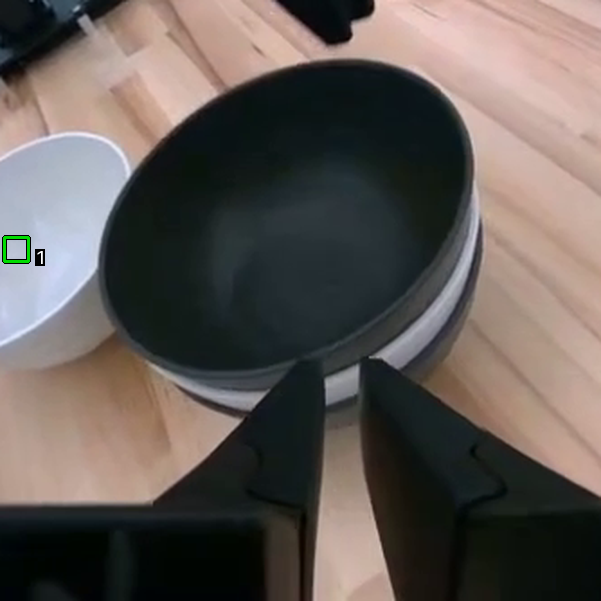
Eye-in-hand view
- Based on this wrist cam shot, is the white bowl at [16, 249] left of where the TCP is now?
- yes
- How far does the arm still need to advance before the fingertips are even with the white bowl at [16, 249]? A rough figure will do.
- 264mm forward.
